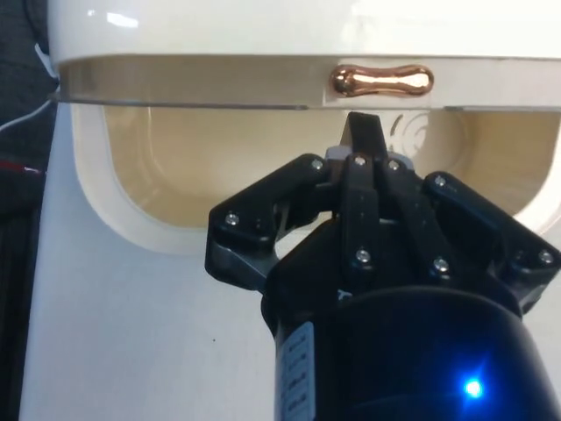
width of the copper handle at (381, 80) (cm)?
1.1 cm.
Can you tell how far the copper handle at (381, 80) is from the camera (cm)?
22.9 cm.
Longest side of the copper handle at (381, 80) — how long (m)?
0.045 m.
